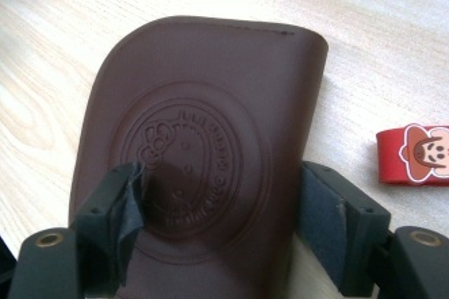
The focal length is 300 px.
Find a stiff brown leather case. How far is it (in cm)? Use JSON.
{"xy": [207, 87], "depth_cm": 10.1}
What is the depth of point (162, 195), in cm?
10.4
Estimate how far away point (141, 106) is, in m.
0.111
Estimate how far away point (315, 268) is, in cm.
10.4
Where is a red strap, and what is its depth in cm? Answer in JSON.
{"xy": [428, 153], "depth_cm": 8.2}
